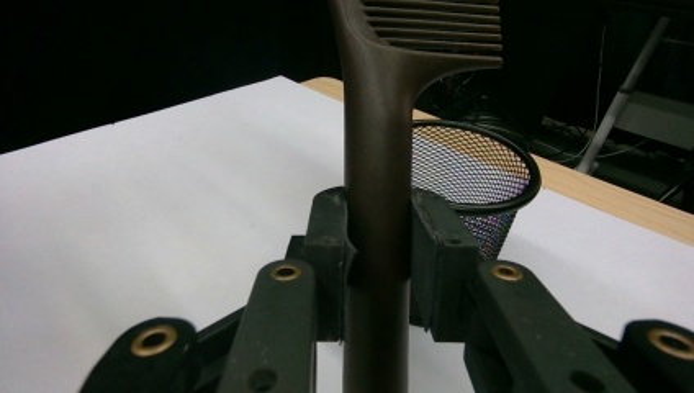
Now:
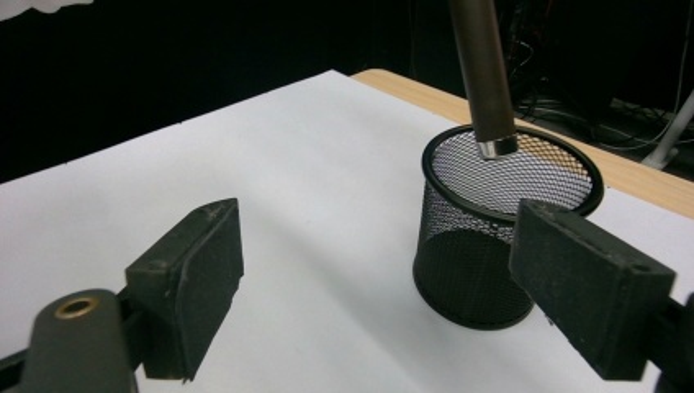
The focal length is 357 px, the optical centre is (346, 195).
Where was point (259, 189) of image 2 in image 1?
[202, 191]
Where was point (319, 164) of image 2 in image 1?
[267, 166]
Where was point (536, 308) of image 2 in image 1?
hidden
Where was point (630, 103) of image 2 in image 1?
[559, 121]
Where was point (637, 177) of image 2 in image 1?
[568, 180]
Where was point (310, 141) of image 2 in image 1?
[257, 144]
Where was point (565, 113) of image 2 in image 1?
[504, 129]
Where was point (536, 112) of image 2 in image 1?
[478, 127]
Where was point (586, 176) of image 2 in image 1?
[525, 167]
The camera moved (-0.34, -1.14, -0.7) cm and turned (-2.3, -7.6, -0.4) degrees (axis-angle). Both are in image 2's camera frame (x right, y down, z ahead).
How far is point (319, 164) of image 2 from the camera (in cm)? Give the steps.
Match in image 1: (267, 166)
Lens distortion: small
Corrected for the turn = (267, 166) rotated by (2.3, 7.6, 0.4) degrees = (316, 152)
Shift in y = 152 − 164 = -12 px
Pixels from centre = 152 − 195 = -43 px
Depth = (focal length × move down − pixels from centre × move ahead) / shift = (357 × (-1.14) − (-43) × (-0.7)) / (-12) = (-406.98 − 30.1) / (-12) = -437.08 / (-12) = 36.4 cm
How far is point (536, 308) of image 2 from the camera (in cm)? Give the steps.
Match in image 1: hidden, so can't triangulate
Depth by eye ≈ 23.1 cm
